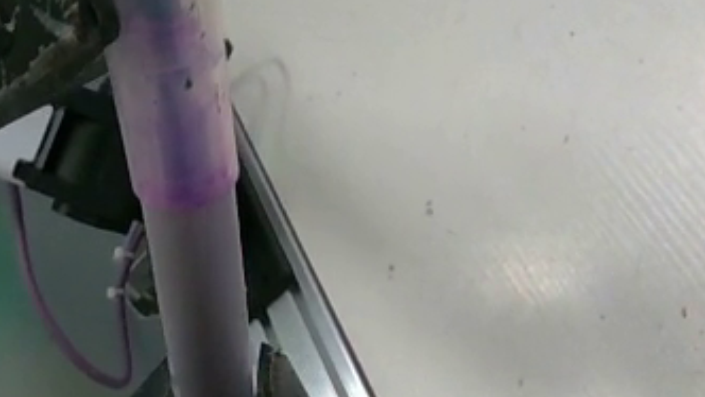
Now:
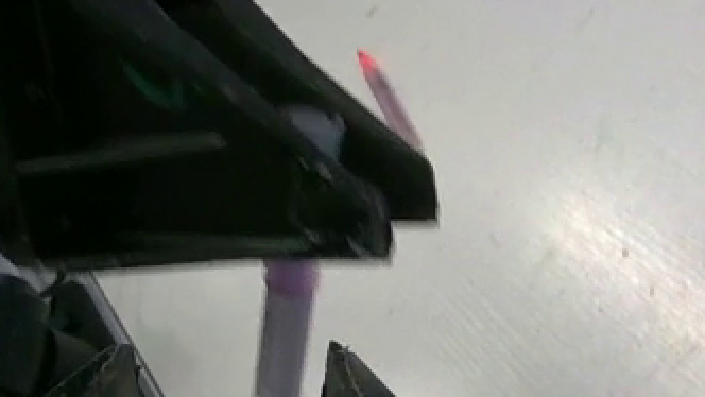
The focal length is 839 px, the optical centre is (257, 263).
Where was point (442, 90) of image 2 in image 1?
out of view
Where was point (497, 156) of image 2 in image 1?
out of view
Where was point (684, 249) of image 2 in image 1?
out of view
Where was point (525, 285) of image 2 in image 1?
out of view
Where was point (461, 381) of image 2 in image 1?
[650, 229]
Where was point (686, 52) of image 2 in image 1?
out of view
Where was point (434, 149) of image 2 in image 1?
out of view
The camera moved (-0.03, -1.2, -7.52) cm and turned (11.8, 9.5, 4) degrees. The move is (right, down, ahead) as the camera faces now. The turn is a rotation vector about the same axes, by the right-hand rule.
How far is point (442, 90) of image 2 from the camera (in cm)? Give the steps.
Match in image 1: out of view, so can't triangulate
Depth ~ 56.4 cm
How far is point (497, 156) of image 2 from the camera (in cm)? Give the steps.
Match in image 1: out of view, so can't triangulate
Depth ~ 52.1 cm
